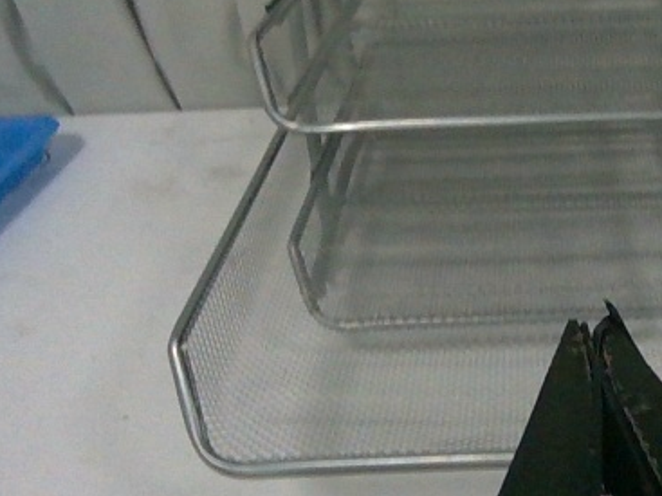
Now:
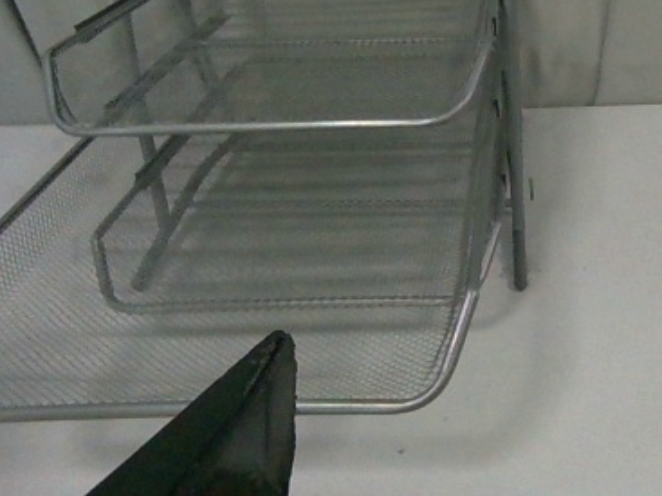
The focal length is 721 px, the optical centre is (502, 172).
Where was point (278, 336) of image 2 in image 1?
on the gripper
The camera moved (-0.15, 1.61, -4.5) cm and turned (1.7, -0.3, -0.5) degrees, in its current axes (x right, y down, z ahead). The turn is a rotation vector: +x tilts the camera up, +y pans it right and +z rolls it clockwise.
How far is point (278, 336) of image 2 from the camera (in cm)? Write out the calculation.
In image 1: it moves with the camera, so can't triangulate
Estimated depth ~ 9.7 cm
